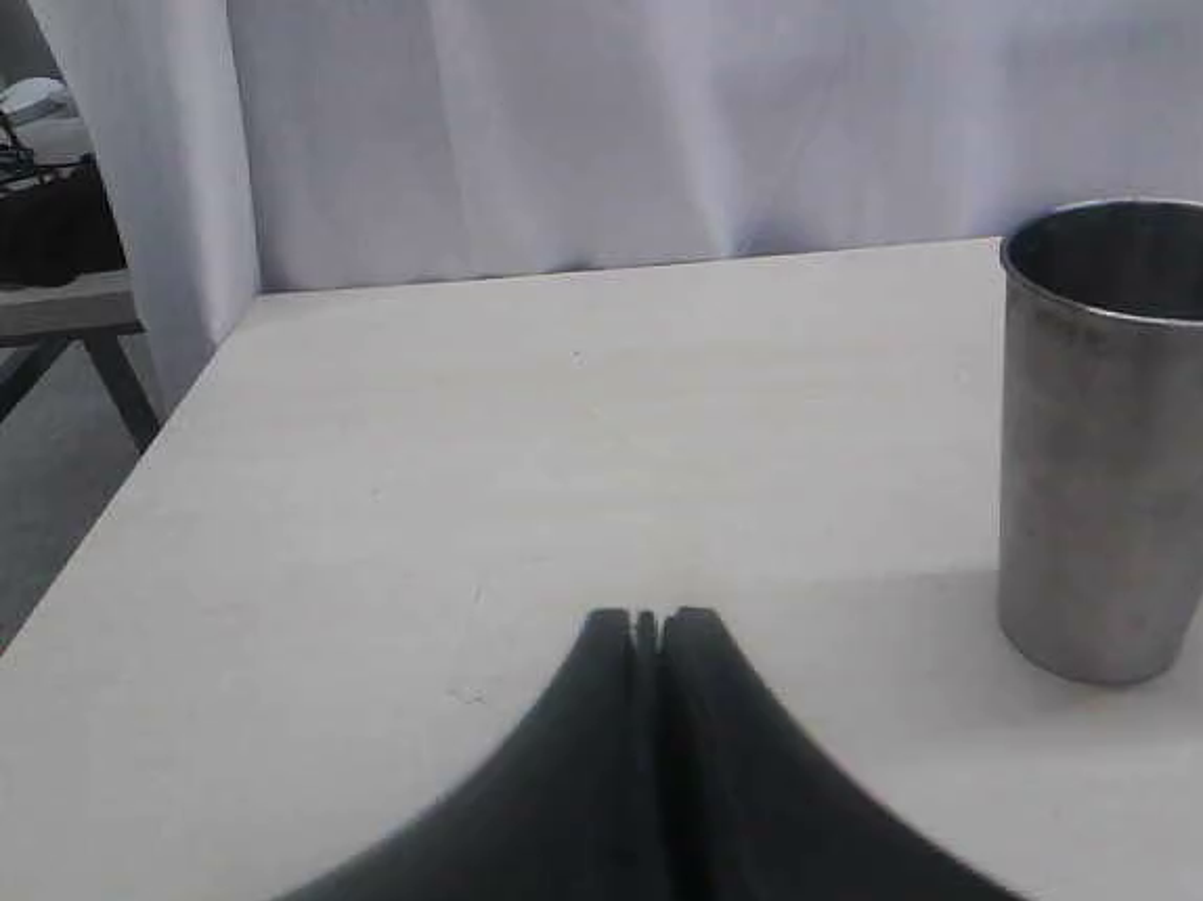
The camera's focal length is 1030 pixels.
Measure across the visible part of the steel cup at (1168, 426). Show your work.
Actual size ≈ 15.1 cm
Opposite edges: (1167, 667), (1170, 202)
Apparent size = sqrt((1170 - 1167)^2 + (667 - 202)^2) = 465 px
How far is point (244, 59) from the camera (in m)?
0.603
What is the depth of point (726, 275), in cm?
65.1
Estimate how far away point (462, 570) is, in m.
0.425
